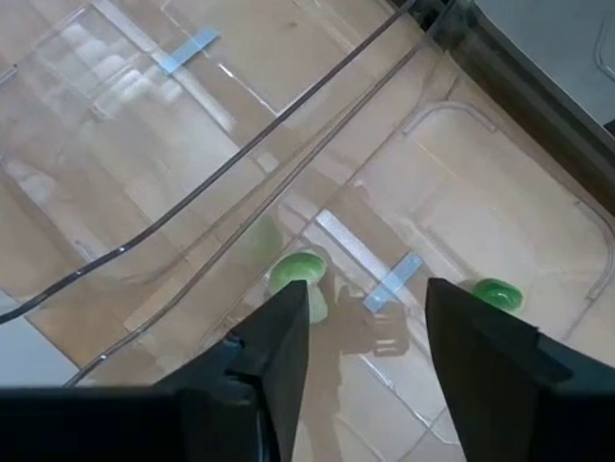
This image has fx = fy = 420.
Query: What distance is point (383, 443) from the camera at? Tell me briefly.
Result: Roughly 8.4 in from the viewpoint.
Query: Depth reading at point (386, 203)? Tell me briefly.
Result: 9.2 in or so.
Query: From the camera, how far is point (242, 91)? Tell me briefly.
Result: It's roughly 9.6 in from the lens.
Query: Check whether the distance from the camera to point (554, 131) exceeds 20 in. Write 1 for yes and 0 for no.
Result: 0
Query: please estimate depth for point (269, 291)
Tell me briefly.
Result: 8.8 in.
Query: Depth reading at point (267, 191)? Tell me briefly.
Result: About 9.2 in.
